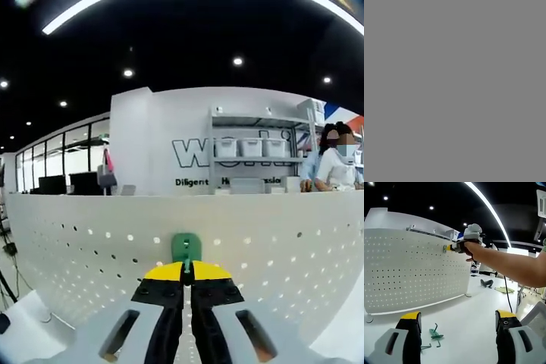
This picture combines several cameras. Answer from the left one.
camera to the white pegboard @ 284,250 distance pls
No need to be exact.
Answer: 4 inches
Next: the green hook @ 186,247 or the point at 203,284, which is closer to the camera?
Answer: The point at 203,284
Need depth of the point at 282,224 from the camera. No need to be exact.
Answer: 4 inches
